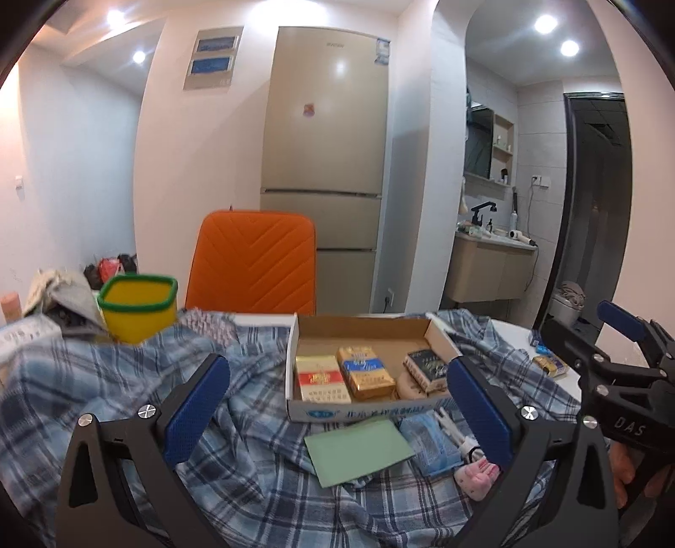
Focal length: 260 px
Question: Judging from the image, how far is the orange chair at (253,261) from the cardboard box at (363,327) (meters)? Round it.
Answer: Approx. 0.38m.

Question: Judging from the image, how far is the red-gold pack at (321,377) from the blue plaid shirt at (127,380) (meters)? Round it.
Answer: Approx. 0.22m.

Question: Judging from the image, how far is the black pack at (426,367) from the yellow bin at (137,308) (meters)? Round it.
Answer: Approx. 0.41m.

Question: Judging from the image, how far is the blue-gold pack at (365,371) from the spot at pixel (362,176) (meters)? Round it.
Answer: Approx. 0.90m.

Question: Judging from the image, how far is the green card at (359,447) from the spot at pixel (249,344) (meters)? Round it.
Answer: Approx. 0.24m.

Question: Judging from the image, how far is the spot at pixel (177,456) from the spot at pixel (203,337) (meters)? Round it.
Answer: Approx. 0.33m.

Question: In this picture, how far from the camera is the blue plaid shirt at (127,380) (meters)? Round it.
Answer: Approx. 0.16m.

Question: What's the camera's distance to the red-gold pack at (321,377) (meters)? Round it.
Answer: Approx. 0.30m.

